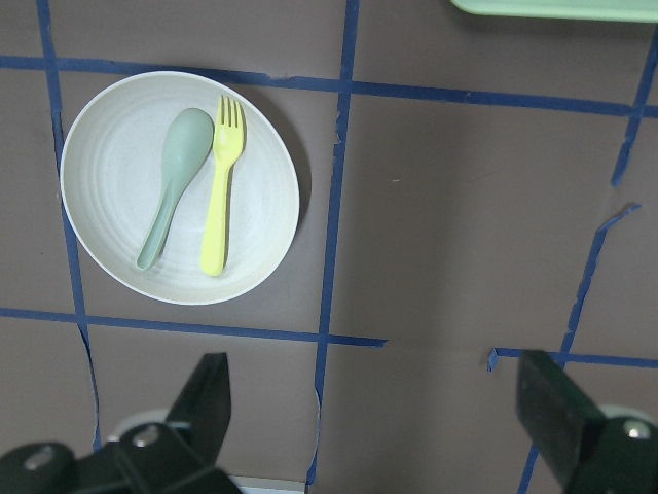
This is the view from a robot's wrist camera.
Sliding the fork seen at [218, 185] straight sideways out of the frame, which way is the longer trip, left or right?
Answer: right
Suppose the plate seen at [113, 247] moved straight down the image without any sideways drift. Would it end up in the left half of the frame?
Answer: yes
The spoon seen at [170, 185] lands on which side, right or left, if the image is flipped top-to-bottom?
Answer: left
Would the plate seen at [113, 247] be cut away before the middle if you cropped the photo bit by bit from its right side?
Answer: no
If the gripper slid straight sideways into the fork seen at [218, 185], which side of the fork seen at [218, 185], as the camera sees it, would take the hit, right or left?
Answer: right
